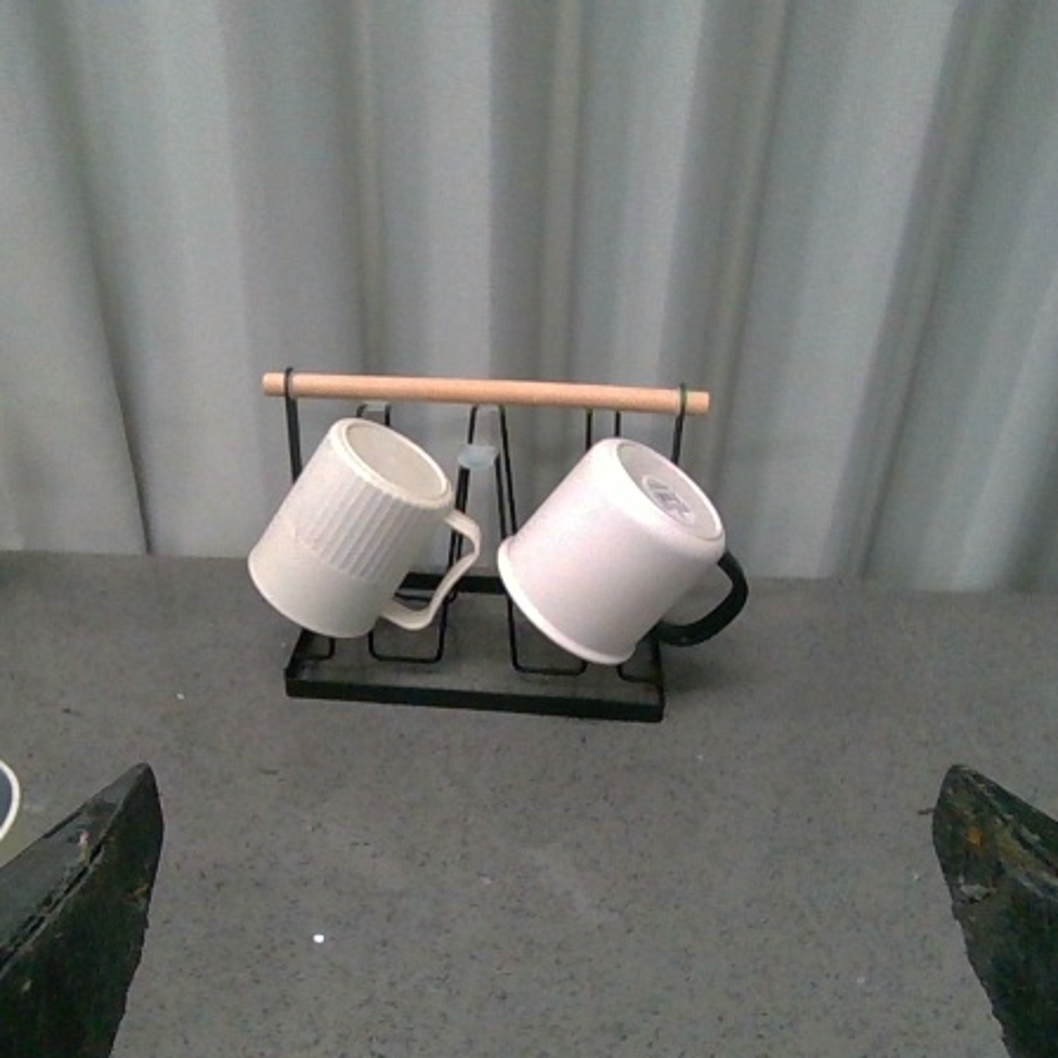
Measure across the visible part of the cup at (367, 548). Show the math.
Physical span ≈ 11.5 cm
Edge pixels: (315, 629), (428, 455)
Span in pixels = √((428 - 315)² + (629 - 455)²) = 207 px
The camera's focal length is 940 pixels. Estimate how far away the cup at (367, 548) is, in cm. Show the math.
Distance from the camera = focal length · physical span / span in pixels = 940 · 11.5 / 207 = 52.2 cm
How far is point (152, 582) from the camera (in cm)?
68.5
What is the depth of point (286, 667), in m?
0.574
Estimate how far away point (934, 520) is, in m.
0.687
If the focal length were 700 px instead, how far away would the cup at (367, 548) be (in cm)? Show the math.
Distance from the camera = focal length · physical span / span in pixels = 700 · 11.5 / 207 = 38.9 cm
